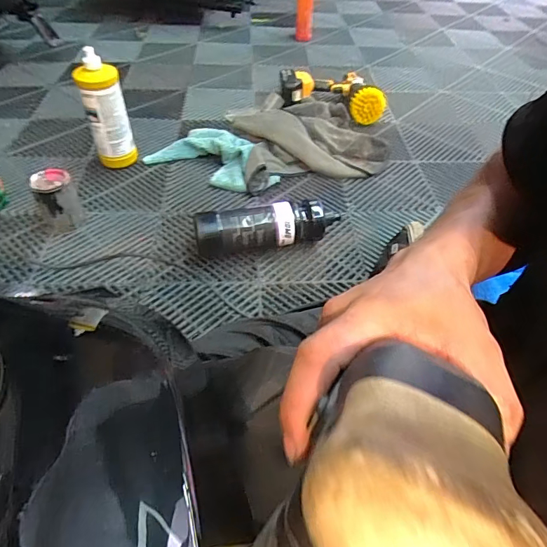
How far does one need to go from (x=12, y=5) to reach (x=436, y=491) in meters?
1.59

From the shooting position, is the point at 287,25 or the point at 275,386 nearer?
the point at 275,386

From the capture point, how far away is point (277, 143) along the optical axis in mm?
953

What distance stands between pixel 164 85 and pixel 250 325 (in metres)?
1.01

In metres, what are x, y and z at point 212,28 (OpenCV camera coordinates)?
(-0.225, -0.899, 1.518)

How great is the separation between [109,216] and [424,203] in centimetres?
66.8

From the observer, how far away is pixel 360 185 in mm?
938

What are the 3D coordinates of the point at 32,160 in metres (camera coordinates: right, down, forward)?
(-0.556, -0.261, 0.955)

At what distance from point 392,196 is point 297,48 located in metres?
0.87

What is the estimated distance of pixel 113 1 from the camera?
1666mm

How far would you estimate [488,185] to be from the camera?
1.133ft

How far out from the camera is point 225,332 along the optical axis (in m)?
0.49

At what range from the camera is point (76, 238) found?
2.584 ft

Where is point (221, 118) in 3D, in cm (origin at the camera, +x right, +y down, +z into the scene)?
(-14.0, -42.2, 112.4)

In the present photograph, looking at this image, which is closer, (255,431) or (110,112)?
(255,431)

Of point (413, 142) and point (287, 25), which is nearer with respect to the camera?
point (413, 142)

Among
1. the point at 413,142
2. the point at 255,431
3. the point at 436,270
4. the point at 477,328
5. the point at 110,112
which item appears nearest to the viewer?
the point at 477,328

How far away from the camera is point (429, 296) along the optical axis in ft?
0.72

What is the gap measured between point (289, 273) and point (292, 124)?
0.42m

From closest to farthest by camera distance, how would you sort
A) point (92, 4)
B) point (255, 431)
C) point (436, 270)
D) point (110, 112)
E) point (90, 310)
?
point (436, 270) < point (255, 431) < point (90, 310) < point (110, 112) < point (92, 4)

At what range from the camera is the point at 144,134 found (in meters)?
1.05

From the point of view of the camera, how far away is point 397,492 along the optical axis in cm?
8.9

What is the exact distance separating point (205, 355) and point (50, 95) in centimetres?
106.6
